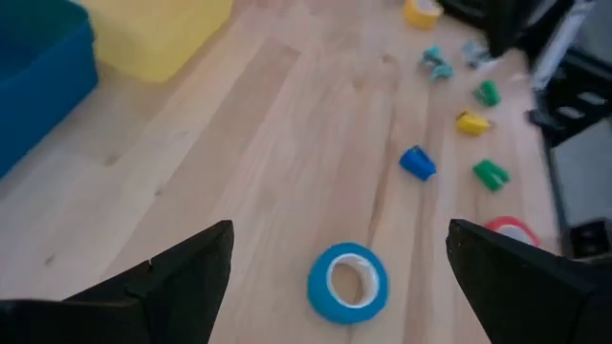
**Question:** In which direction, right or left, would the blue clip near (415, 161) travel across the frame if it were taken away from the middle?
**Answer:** Right

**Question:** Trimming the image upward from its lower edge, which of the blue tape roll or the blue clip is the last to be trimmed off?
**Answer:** The blue clip

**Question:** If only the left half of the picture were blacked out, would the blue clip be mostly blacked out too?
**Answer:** No

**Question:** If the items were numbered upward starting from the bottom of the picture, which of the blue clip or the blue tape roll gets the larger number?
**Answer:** The blue clip

